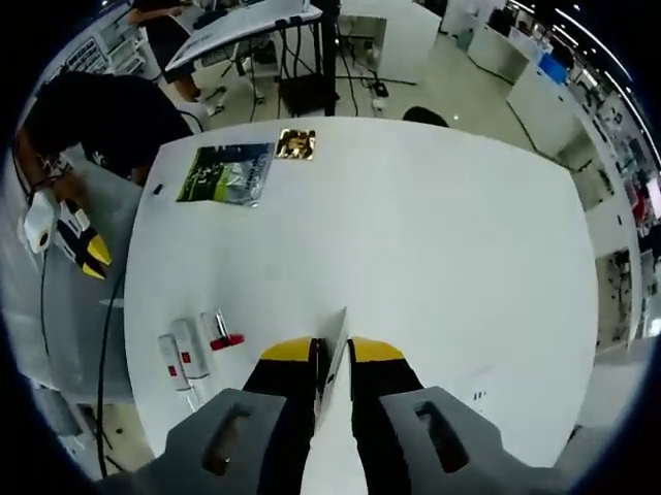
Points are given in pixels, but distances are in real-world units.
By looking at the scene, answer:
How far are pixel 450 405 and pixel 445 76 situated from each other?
259.6 cm

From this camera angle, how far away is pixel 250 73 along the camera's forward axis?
1495 millimetres

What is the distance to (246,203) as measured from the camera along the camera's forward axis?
29.2cm

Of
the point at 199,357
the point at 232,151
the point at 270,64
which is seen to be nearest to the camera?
the point at 199,357

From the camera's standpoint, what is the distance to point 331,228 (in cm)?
28.4

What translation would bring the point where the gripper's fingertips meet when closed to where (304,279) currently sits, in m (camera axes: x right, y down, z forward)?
(-0.046, -0.010, 0.137)

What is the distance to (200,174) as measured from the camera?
0.307 m

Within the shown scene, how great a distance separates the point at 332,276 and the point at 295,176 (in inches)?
6.05

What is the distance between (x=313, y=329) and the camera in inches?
9.79

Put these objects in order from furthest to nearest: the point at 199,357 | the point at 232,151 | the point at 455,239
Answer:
the point at 232,151, the point at 455,239, the point at 199,357

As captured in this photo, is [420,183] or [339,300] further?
[420,183]

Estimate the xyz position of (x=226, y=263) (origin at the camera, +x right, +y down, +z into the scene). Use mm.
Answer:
(-142, 27, 269)

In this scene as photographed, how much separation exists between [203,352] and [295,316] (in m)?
0.146

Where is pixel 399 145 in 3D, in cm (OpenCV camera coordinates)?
(11.1, -16.3, 32.8)

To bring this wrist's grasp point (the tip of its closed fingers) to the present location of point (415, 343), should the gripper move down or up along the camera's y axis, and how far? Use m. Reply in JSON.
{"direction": "down", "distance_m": 0.073}

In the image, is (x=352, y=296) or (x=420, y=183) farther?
(x=420, y=183)

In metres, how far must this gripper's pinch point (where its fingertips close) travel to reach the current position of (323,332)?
0.133

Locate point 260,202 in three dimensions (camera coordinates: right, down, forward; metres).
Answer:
(-0.102, -0.058, 0.294)

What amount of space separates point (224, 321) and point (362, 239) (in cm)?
21.1

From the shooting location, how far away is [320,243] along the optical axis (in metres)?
0.278

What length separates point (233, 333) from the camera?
24.3 centimetres

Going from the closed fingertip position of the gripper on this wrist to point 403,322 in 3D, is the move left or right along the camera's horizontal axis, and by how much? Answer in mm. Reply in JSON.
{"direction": "right", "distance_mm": 77}

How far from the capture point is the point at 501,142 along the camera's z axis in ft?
1.152

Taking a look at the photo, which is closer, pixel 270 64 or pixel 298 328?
pixel 298 328

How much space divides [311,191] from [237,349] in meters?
0.237

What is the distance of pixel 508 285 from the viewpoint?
10.35 inches

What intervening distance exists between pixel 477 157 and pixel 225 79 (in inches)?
88.04
